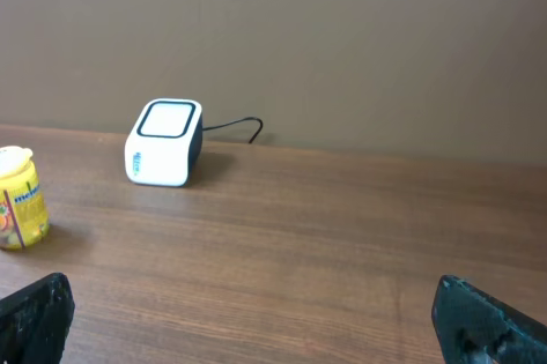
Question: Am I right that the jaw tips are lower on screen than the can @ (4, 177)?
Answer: yes

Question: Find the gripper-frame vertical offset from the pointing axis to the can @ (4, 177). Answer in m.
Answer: down by 0.099

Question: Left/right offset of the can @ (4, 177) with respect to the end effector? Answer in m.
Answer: left by 0.244

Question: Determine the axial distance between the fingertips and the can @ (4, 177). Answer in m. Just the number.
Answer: 0.247

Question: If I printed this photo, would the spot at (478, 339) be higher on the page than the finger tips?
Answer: no

